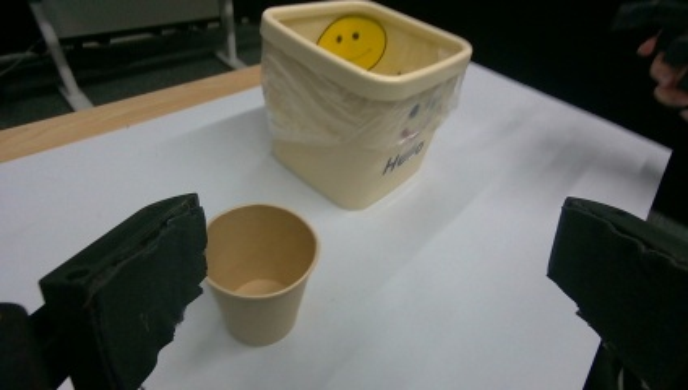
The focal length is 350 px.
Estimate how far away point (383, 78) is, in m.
0.259
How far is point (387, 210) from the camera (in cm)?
36.9
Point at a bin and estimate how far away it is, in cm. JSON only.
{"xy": [335, 114], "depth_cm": 29.7}
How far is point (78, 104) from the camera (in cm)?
145.1
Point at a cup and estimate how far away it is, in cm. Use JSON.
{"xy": [262, 249], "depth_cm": 26.7}
